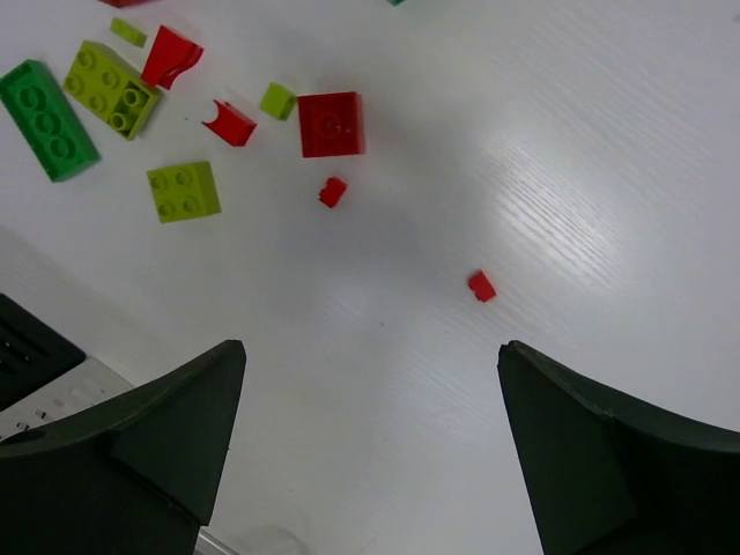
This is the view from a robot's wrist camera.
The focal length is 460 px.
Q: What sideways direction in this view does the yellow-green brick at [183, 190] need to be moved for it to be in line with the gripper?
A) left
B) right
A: B) right
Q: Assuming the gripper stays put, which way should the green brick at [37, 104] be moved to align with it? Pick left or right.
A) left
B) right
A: B) right
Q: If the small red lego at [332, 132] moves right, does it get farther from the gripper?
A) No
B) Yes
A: A) No
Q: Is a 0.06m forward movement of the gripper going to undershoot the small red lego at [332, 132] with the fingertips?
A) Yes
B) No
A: A) Yes
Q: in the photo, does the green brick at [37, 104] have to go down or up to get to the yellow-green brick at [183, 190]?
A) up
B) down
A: B) down
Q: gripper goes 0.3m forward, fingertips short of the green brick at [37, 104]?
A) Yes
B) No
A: B) No
